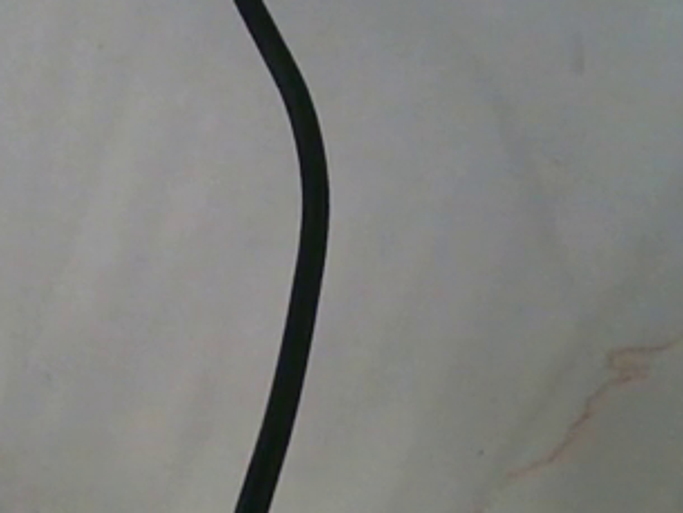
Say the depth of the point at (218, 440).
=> 13 cm
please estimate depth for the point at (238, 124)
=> 13 cm
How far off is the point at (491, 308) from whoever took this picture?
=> 11 cm
